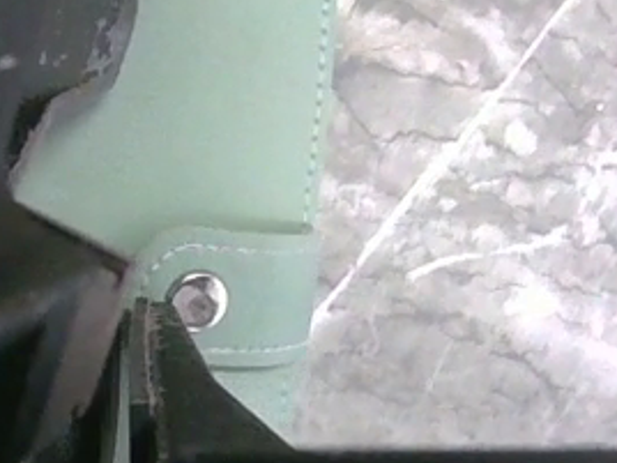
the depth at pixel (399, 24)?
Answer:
About 19.3 centimetres from the camera.
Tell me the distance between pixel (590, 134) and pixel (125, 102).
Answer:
About 12.1 centimetres.
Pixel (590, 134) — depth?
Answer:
Around 23.2 centimetres.
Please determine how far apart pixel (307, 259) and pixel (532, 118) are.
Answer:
roughly 7.6 centimetres
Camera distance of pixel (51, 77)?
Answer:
Roughly 11.0 centimetres.
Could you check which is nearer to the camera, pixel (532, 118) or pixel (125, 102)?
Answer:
Pixel (125, 102) sits closer.
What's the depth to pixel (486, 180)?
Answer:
It's 21.5 centimetres away.
